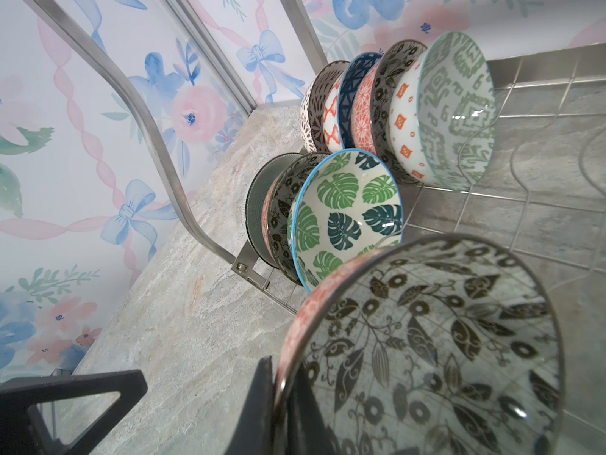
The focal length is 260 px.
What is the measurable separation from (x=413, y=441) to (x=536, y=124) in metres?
0.306

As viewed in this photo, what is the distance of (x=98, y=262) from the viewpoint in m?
0.514

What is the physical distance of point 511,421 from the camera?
0.123 m

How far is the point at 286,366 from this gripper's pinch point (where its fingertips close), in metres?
0.024

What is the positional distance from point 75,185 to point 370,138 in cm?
55.1

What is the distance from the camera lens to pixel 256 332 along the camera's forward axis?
12.30 inches

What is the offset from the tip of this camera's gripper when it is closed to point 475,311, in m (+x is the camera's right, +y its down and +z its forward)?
(0.090, -0.014, 0.034)

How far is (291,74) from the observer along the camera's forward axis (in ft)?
1.760

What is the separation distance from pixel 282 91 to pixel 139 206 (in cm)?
41.3

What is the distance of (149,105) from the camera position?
52.9 centimetres

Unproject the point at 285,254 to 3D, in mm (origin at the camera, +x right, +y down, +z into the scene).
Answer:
(-16, 21, 213)

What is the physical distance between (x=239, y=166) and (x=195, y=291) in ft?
0.848

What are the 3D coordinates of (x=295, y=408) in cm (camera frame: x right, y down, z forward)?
(-0.2, 4.5, 6.8)

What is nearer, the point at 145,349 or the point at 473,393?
the point at 473,393

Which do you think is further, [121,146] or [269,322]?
[121,146]

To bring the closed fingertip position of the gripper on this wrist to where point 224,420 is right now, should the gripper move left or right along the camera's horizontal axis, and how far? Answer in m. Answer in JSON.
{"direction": "left", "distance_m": 0.079}

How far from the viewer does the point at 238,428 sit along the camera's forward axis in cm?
6.0

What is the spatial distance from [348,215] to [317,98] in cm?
11.7

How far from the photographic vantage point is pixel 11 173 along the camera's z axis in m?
0.388

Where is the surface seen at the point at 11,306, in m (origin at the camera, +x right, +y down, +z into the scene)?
(-0.540, 0.138, 0.424)

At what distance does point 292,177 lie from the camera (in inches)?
8.45

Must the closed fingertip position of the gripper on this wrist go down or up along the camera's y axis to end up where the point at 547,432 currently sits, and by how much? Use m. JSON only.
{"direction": "down", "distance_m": 0.030}

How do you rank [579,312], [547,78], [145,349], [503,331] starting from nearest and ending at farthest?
[503,331] < [579,312] < [547,78] < [145,349]

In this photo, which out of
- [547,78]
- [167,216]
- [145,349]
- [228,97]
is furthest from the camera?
[228,97]

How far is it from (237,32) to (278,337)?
0.557m

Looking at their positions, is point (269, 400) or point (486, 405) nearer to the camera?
point (269, 400)

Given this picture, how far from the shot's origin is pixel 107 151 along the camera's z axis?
487 millimetres
